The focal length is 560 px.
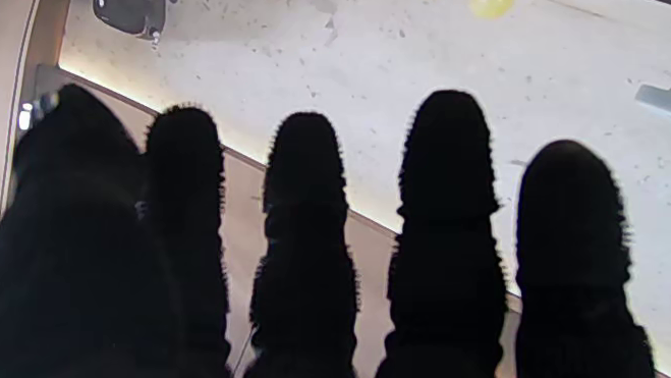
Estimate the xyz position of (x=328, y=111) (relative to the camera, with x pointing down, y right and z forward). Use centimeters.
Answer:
(-9.2, -0.9, 65.9)

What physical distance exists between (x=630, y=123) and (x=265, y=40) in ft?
1.36

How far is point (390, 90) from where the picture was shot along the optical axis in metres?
0.63

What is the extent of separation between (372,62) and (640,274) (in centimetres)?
35.7

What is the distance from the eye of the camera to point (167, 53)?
73.0 centimetres

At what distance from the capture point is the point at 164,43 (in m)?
0.73

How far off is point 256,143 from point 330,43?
0.16 metres

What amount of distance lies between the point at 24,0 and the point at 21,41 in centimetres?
6.1

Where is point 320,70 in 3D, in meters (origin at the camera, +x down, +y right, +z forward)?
(-0.140, -0.019, 0.656)

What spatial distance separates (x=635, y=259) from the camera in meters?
0.56

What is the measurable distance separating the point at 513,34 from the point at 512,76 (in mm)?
44

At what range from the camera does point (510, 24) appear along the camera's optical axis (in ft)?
1.88

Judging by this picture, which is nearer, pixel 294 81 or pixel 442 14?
pixel 442 14

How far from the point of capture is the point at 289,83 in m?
0.67

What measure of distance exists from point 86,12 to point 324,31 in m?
0.36

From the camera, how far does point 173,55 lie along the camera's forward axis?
72.6 centimetres

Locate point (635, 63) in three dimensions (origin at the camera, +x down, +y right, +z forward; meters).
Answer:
(-0.121, 0.290, 0.533)

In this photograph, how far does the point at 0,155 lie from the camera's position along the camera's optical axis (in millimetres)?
876

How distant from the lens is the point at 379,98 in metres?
0.64
